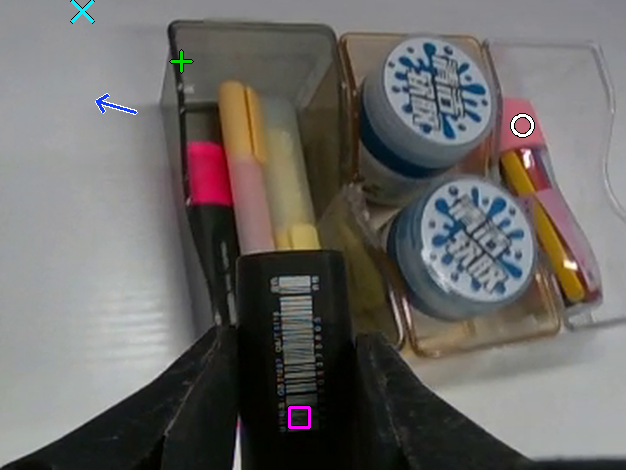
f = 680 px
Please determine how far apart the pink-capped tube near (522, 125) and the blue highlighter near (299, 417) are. Approx. 0.286m
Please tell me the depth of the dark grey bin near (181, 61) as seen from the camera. Approx. 0.321m
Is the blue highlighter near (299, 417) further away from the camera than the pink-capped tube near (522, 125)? Nope
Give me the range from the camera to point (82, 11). Approx. 0.368m
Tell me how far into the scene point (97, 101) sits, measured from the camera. Approx. 0.352m
